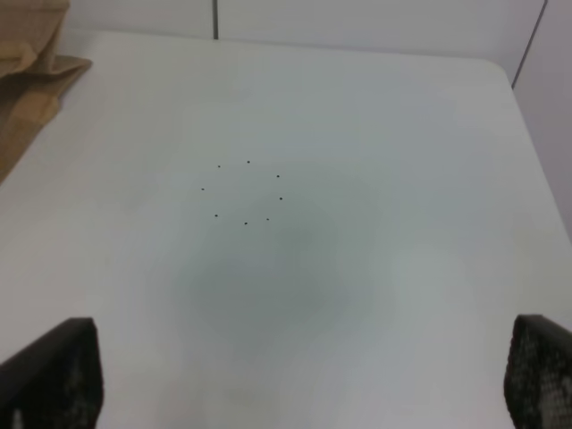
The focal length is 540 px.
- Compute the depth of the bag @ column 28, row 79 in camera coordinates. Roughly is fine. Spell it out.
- twenty-four inches
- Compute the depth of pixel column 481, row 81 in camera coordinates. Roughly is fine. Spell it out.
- twenty-six inches
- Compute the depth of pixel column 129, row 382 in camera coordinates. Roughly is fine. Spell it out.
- fifteen inches
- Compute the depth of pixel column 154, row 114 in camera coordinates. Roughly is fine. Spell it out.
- twenty-three inches
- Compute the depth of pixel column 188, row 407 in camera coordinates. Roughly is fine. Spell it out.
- fifteen inches
